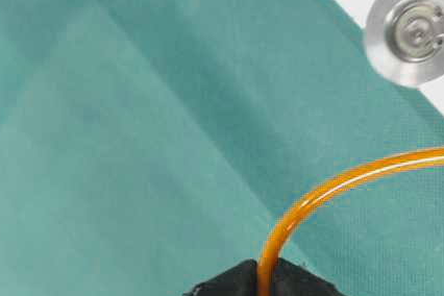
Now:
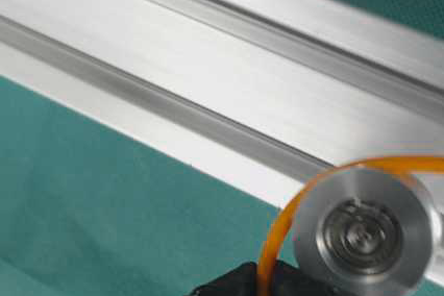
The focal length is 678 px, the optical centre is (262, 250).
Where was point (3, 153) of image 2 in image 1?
out of view
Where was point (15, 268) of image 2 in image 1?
[107, 14]
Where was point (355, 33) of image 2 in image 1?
out of view
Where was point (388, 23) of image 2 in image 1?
out of view
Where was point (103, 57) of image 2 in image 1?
out of view
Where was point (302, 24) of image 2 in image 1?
out of view
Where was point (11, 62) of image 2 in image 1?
out of view
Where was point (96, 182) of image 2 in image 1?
out of view
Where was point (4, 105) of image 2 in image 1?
out of view
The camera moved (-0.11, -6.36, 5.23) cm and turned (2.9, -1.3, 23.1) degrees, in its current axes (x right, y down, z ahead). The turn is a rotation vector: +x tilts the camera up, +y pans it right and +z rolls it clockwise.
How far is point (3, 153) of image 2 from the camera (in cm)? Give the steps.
In image 1: out of view, so can't triangulate
Estimated depth ~ 24.4 cm
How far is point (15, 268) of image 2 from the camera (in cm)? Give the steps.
In image 1: (107, 14)
Lens distortion: small
Corrected for the turn = (107, 14) rotated by (-2.9, 1.3, -23.1) degrees = (53, 127)
Shift in y = 127 - 268 = -141 px
Pixels from centre = 127 - 250 = -123 px
Depth = (focal length * move down - pixels from centre * move ahead) / shift = (678 * (-6.36) - (-123) * 5.23) / (-141) = (-4312.08 - (-643.29)) / (-141) = -3668.79 / (-141) = 26.0 cm
